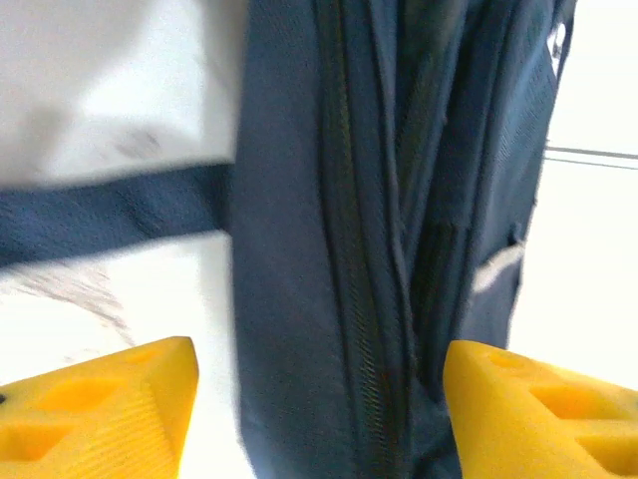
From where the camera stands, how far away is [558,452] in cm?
5.2

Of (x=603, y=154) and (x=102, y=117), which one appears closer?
(x=102, y=117)

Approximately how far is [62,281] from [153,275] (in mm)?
29

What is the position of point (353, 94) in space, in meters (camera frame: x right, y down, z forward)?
(0.009, -0.036, 0.097)

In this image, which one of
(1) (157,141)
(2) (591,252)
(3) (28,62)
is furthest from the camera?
(2) (591,252)

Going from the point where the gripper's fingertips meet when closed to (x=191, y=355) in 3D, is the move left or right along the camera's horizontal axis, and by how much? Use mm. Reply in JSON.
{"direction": "left", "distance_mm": 30}

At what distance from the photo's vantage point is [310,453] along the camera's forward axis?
0.111 meters

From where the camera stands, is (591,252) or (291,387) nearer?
(291,387)

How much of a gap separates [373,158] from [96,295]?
0.314 ft

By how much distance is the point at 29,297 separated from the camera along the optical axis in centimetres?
10.8

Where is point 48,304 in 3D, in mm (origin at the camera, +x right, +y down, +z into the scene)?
(-78, 19, 112)

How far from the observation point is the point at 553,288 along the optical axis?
2.192ft

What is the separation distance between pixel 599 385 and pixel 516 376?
0.045 feet

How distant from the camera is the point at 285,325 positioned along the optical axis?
0.352ft

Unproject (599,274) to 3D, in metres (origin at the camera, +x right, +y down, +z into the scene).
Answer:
(0.470, 0.062, 0.644)

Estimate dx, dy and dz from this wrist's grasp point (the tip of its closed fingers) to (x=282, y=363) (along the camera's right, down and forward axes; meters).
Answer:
(-0.011, 0.006, 0.014)

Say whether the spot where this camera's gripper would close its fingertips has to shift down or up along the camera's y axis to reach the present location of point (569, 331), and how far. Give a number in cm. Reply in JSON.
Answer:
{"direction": "down", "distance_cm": 12.5}

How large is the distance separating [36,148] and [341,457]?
0.382 feet

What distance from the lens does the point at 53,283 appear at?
0.112 m

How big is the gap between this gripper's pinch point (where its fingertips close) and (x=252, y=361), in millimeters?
26

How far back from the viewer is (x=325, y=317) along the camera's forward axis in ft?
0.341

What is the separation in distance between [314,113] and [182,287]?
3.42 inches

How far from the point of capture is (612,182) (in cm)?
68.2

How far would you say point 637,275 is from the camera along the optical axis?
61.9 centimetres

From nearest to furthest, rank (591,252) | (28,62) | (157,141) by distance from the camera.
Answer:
(28,62)
(157,141)
(591,252)

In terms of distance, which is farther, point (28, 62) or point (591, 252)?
point (591, 252)

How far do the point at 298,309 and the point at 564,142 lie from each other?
77.5 centimetres
